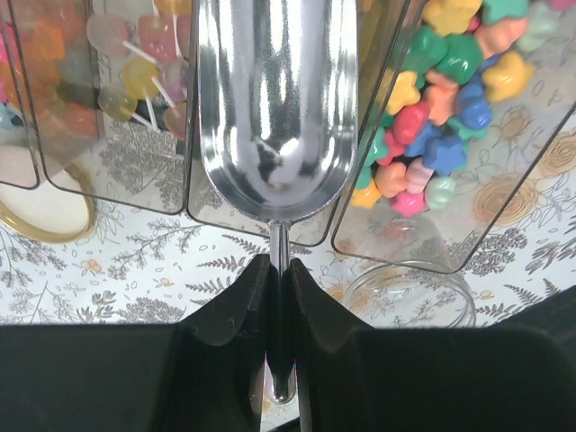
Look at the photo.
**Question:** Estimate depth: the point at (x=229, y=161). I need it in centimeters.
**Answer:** Around 11.6 cm.

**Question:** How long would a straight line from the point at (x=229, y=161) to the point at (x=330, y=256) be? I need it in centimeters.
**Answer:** Somewhere around 18.2 cm.

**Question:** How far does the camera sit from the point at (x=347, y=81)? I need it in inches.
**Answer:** It's roughly 4.2 in from the lens.

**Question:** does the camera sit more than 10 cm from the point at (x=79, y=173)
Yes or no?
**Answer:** Yes.

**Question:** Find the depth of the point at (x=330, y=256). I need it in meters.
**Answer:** Somewhere near 0.282 m.

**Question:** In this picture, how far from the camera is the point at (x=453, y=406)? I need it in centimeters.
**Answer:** 3.0 cm.

